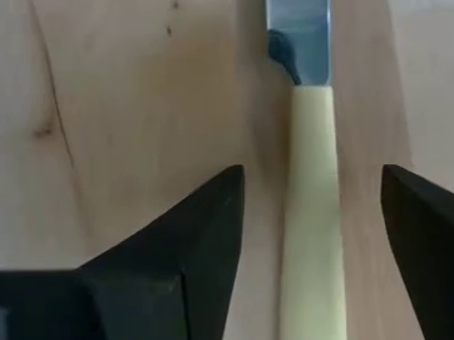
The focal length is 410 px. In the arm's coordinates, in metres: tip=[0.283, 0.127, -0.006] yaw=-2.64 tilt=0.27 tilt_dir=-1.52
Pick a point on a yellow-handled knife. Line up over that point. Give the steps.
Yellow-handled knife: pixel (310, 146)
Spot straight below the gripper: (322, 185)
Offset right in the picture ≈ -0.004 m
Offset up in the picture ≈ 0.011 m
Picture right, in the arm's axes = (cos(yaw), sin(yaw)) = (cos(-2.64), sin(-2.64)) = (-0.877, -0.481)
Picture up, in the arm's axes = (-sin(yaw), cos(yaw)) = (0.481, -0.877)
Move = offset right × picture right + offset up × picture up = -0.004 × (-0.877, -0.481) + 0.011 × (0.481, -0.877) = (0.009, -0.008) m
Target = tip + move = (0.283, 0.127) + (0.009, -0.008) = (0.292, 0.119) m
Length of the move = √(0.009² + (-0.008)²) = 0.012 m
Lined up before moving (within 0.02 m)? 0.012 < 0.02, so yes
